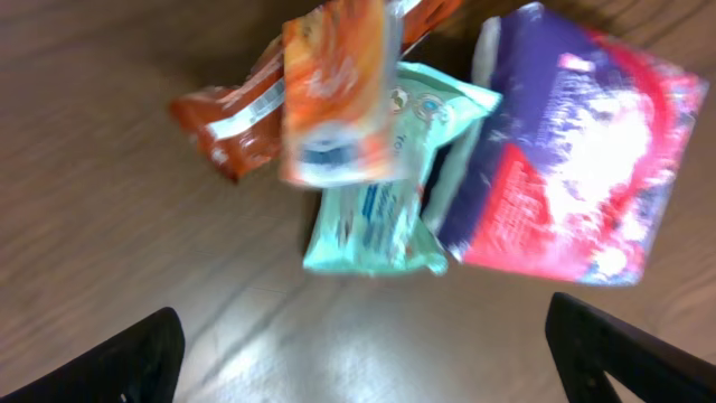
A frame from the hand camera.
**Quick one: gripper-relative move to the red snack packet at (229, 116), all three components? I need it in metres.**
Left 0.058 m / up 0.037 m / forward 0.096 m

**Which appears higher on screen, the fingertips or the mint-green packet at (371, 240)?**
The mint-green packet at (371, 240)

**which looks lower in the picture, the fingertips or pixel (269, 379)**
Pixel (269, 379)

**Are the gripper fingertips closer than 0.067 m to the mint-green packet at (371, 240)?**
No

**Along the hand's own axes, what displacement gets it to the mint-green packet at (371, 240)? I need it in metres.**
Right 0.008 m / down 0.024 m / forward 0.089 m

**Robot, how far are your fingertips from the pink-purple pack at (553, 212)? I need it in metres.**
0.138 m

